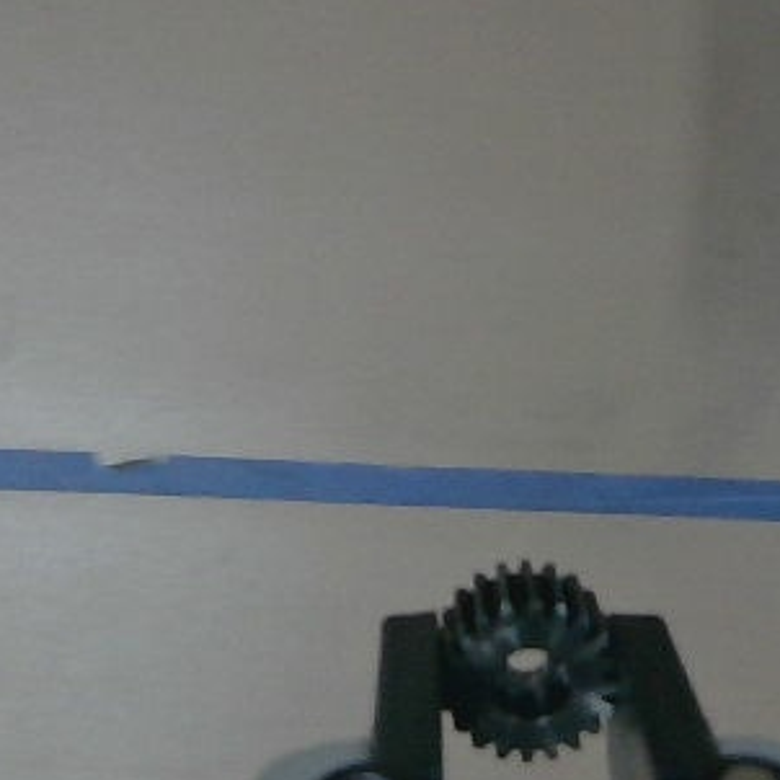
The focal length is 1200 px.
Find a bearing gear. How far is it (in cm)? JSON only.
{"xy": [523, 639], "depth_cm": 14.4}
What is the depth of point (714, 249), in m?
0.278
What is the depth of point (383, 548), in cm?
28.7
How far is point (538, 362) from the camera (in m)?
0.281
